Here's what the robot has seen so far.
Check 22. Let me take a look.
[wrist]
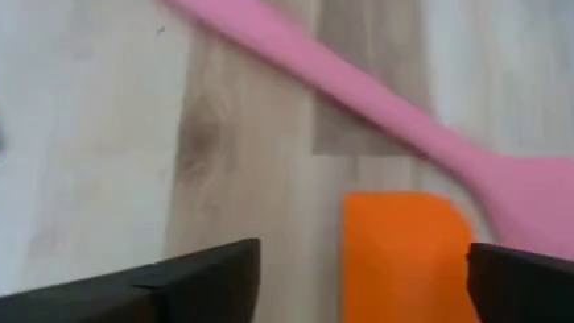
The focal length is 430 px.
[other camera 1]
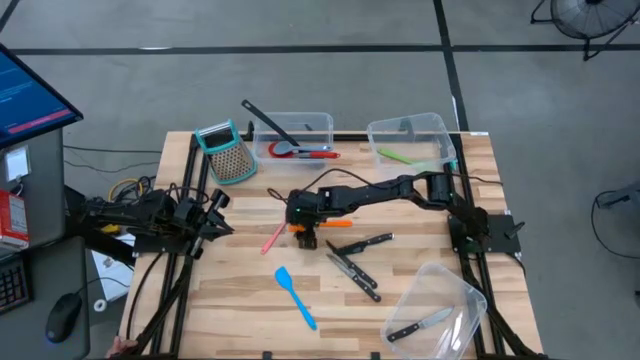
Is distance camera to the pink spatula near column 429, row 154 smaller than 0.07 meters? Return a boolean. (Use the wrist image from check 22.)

false

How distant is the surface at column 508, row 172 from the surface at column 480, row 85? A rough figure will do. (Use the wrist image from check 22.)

About 0.03 meters, straight-line.

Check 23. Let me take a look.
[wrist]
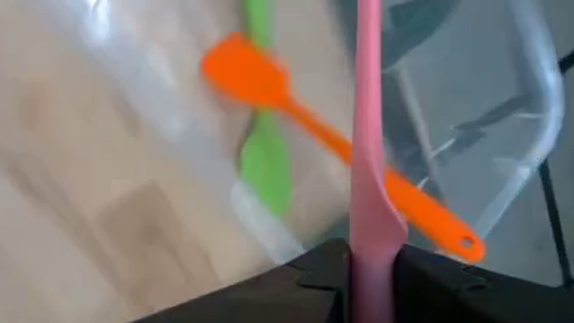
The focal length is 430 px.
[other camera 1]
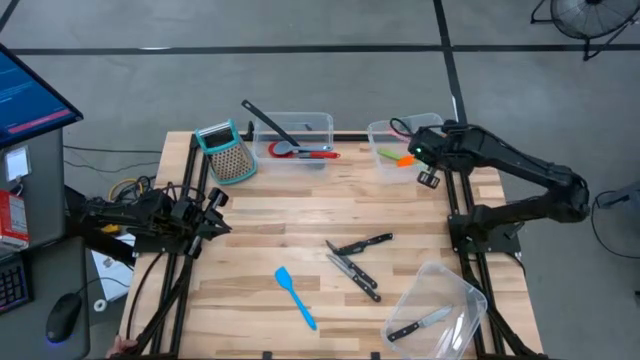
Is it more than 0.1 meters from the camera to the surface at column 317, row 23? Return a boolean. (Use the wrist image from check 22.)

true

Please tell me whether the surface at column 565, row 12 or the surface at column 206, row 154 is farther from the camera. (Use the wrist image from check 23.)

It would be the surface at column 565, row 12.

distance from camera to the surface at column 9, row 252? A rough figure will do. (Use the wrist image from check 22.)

Around 0.14 meters.

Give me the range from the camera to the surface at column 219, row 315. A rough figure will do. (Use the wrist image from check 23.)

Close to 0.05 meters.

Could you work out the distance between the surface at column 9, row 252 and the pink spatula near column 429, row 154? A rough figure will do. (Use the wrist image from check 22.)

Straight line: 0.13 meters.

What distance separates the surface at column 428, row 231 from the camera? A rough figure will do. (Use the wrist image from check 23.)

Around 0.20 meters.

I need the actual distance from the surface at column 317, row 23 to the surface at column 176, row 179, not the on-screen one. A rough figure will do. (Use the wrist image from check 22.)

That's roughly 0.07 meters.

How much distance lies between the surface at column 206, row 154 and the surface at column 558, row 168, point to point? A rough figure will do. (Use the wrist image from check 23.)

~2.10 meters

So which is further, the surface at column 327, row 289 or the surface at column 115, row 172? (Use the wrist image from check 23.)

The farther one is the surface at column 115, row 172.

